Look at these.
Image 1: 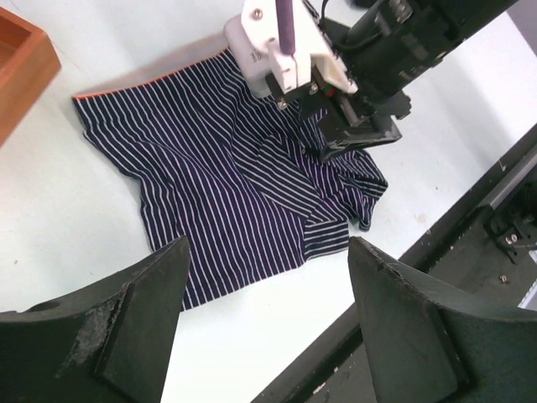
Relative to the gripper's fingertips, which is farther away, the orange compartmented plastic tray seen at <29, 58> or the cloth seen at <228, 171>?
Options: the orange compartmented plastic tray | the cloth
the orange compartmented plastic tray
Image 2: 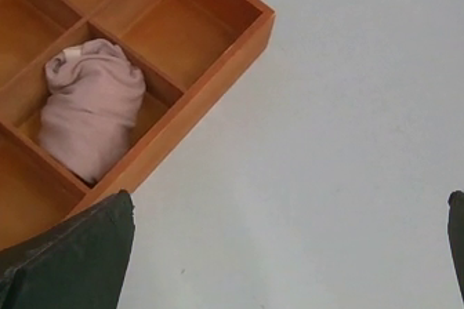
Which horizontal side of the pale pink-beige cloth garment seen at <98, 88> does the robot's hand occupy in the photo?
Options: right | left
right
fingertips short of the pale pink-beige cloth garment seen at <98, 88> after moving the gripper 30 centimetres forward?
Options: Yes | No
No
